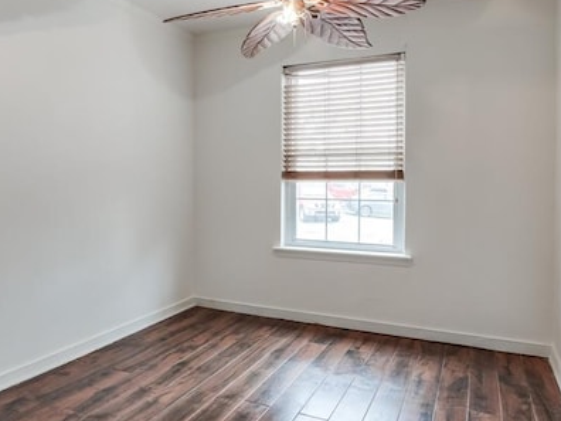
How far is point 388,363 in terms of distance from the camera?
2.85 metres

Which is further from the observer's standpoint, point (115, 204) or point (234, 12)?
point (115, 204)

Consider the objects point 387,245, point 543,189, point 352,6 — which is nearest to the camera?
point 352,6

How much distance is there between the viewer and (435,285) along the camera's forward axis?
10.5ft

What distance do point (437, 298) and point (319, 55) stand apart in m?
2.04

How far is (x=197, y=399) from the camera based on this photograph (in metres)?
2.41

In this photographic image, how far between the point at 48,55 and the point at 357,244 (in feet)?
8.23

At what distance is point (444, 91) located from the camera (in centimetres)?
308

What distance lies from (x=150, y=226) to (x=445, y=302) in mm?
2312

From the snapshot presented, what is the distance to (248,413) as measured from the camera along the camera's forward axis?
2.27m

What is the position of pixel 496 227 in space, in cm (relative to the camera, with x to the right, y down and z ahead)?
(147, 11, 301)

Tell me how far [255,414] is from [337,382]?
574mm

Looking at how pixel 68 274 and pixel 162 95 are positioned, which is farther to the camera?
pixel 162 95

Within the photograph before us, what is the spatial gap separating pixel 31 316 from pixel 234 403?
1.32 m

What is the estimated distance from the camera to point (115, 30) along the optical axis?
3.10 meters

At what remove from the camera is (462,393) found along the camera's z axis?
2.46 m

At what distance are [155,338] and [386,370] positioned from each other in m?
1.66

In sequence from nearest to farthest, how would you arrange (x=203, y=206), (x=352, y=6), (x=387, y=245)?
(x=352, y=6)
(x=387, y=245)
(x=203, y=206)

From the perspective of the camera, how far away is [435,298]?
3207mm

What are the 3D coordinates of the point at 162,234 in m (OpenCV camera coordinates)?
(-0.98, 0.20, 3.69)

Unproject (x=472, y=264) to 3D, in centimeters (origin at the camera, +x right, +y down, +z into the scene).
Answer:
(133, 37, 309)

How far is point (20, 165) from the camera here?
254 cm

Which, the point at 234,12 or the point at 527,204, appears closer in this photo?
the point at 234,12
